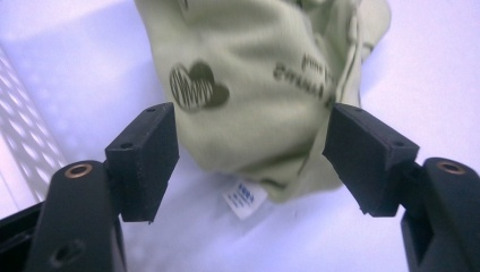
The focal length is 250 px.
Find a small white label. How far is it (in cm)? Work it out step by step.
Pixel: (245, 198)
Opposite edges: (235, 183), (256, 210)
Size in pixels = √((256 - 235)² + (210 - 183)²) = 34 px
Physical size ≈ 2.2 cm
Depth = focal length · physical size / size in pixels = 250 · 2.2 / 34 = 16.2 cm
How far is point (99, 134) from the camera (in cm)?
16.4
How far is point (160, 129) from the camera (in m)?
0.09
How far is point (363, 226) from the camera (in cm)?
16.7
